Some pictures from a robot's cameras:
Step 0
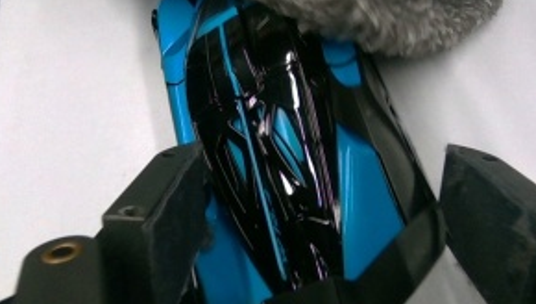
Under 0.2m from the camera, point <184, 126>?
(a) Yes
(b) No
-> a
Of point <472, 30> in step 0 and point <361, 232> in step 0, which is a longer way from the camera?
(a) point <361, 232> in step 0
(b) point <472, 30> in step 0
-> b
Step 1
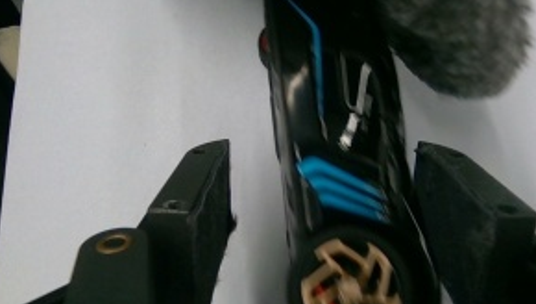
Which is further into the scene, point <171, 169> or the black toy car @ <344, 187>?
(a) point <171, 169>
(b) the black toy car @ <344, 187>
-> a
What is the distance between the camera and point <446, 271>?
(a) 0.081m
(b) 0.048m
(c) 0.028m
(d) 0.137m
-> a
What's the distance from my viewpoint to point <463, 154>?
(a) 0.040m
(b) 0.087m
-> b
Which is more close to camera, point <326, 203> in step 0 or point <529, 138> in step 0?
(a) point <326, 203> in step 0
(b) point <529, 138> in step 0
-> a
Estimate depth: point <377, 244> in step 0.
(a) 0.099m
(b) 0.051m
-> a
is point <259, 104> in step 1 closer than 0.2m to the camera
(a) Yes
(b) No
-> a
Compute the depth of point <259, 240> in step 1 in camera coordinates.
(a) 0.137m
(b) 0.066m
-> a
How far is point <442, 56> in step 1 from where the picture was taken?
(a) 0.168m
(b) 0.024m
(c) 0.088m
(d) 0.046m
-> c
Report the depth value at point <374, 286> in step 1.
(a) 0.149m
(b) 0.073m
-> b
